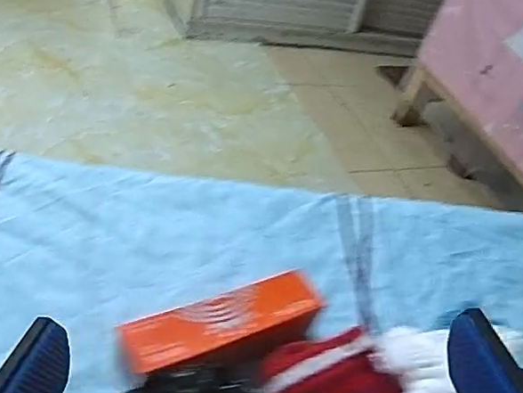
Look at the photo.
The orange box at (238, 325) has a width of 3cm.
